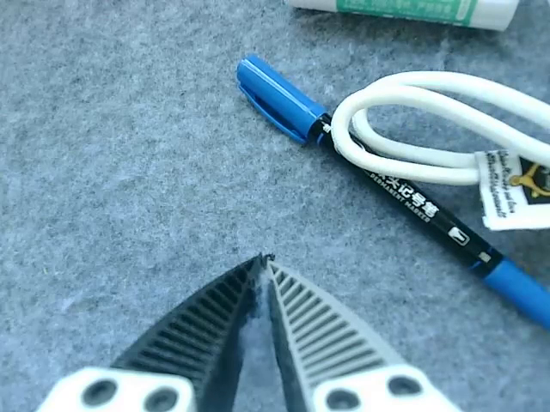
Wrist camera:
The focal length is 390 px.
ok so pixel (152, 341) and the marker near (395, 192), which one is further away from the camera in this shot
The marker near (395, 192), I'd say.
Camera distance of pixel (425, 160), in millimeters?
Somewhere near 137 millimeters.
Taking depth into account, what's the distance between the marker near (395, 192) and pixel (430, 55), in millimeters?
It comes to 56 millimeters.
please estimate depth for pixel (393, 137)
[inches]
Somewhere near 6 inches.
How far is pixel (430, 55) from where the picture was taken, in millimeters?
Roughly 147 millimeters from the viewpoint.
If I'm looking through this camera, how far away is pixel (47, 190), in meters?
The depth is 0.17 meters.
